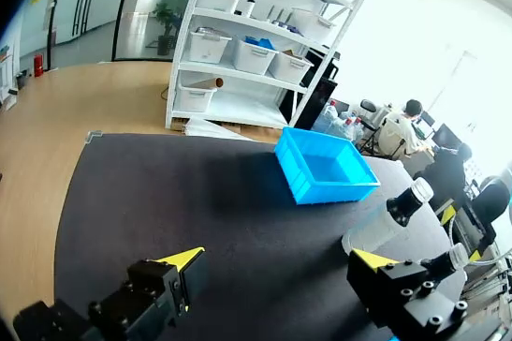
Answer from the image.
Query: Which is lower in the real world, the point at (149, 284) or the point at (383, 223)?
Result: It's the point at (383, 223).
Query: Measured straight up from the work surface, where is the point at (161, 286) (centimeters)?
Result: Its height is 19.5 cm.
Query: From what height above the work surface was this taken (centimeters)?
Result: The camera is at 27.6 cm.
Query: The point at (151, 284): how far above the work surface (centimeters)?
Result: It's 19.3 cm up.
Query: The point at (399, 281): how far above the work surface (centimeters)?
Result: Its height is 23.2 cm.
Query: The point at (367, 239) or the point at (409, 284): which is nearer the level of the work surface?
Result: It's the point at (367, 239).
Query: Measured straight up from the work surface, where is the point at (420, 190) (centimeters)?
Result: Its height is 18.8 cm.
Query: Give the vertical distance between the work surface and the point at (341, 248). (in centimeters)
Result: Its height is 0.0 cm.
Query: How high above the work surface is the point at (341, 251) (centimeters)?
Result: Its height is 0.0 cm.
